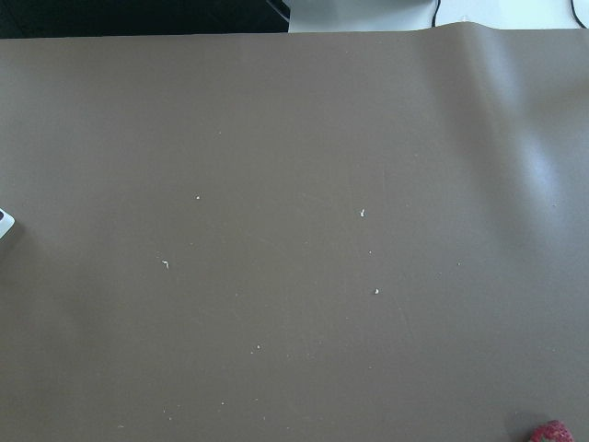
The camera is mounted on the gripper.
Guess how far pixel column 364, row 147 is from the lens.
0.409 m or so.
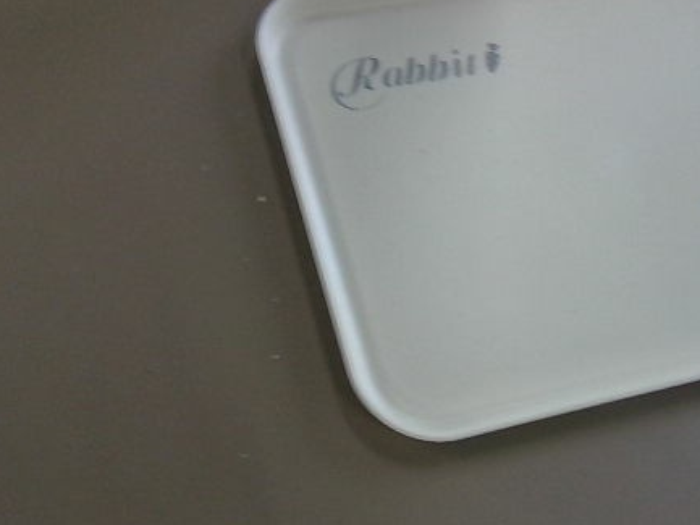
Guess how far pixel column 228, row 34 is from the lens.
0.371 m or so.
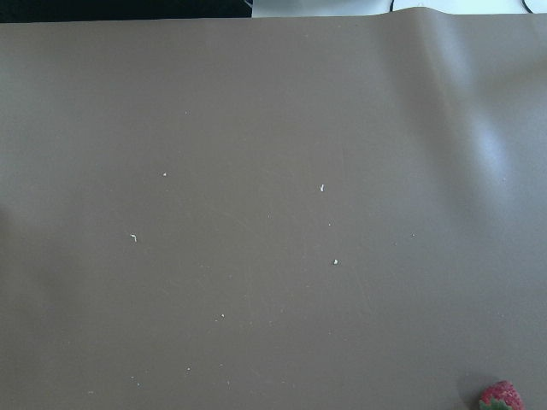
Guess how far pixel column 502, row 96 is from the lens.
0.438 m or so.
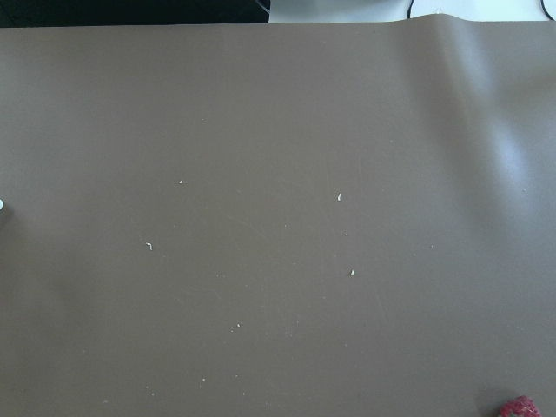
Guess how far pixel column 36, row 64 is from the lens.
0.387 m or so.
